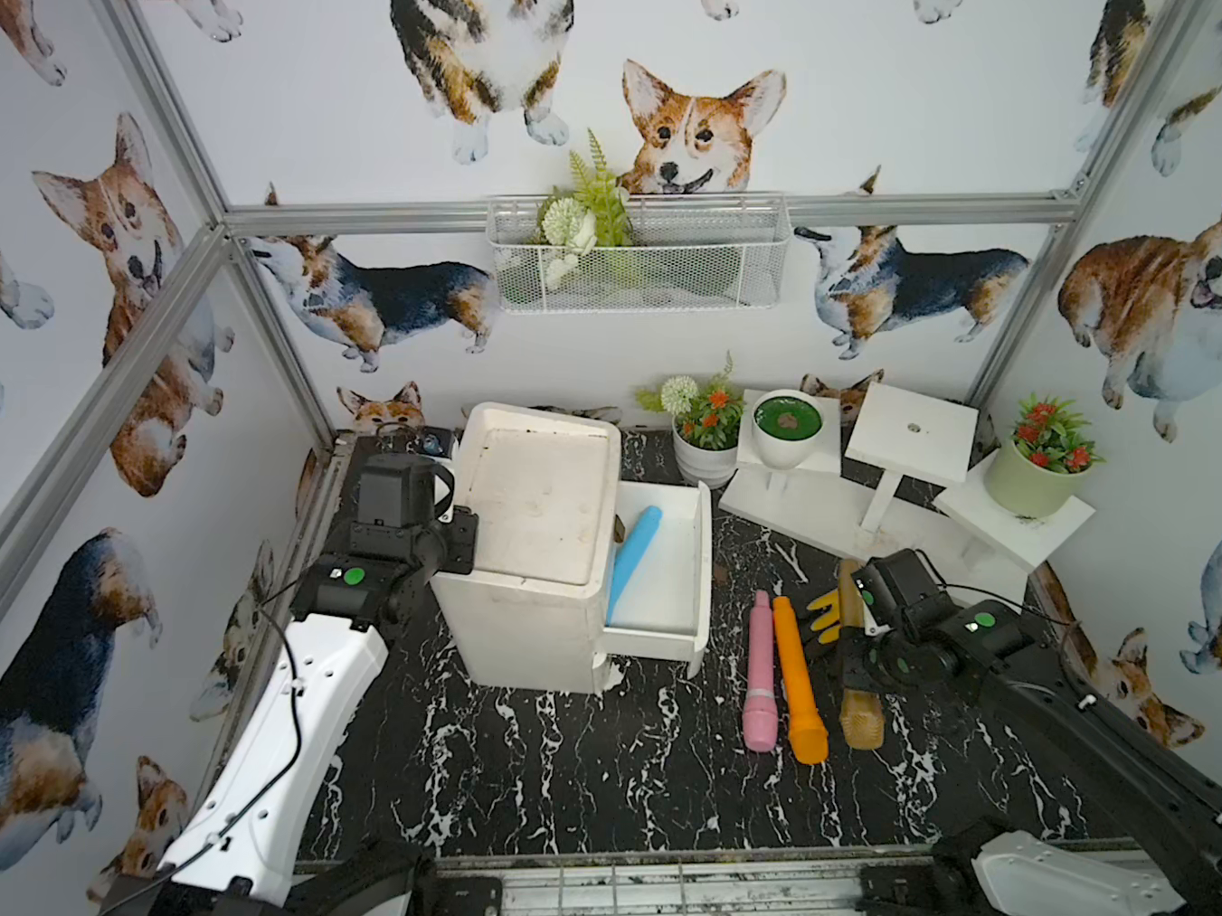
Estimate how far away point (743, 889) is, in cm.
77.3
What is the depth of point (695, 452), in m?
1.066
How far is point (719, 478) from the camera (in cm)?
112.3
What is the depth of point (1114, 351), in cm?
92.3
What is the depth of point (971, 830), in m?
0.691
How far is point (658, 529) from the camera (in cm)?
99.3
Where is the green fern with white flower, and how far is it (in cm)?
(570, 231), 83.5 cm
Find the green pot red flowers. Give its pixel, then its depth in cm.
(1031, 476), 84.5 cm
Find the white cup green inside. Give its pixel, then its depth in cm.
(786, 425), 92.5 cm
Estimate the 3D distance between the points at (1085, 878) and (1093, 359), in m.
0.694
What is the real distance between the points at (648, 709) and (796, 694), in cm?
19.7
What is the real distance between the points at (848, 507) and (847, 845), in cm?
51.2
